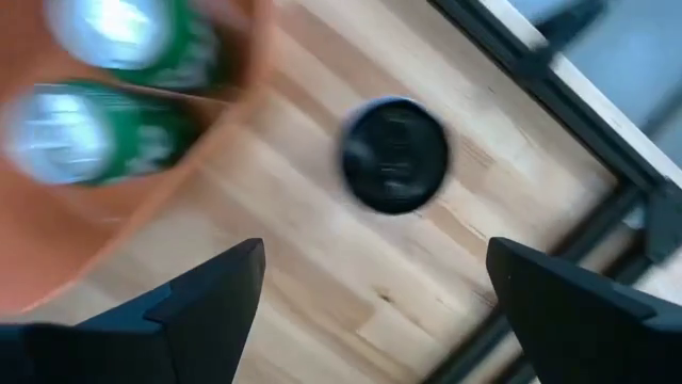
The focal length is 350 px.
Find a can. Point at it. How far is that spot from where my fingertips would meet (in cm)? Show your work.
Where the fingertips would meet: pixel (381, 251), depth ≈ 10.9 cm
Can: pixel (96, 134), depth ≈ 18.6 cm
Forward = object depth - fingertip depth = 18.6 - 10.9 = 7.7 cm
Right of the fingertips ≈ -14.8 cm
Down from the fingertips ≈ -5.0 cm
Distance = √(forward² + right² + down²) = √(7.7² + (-14.8)² + (-5.0)²) = 17.4 cm
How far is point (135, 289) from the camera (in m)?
0.339
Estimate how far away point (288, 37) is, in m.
0.295
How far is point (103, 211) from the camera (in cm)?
31.8
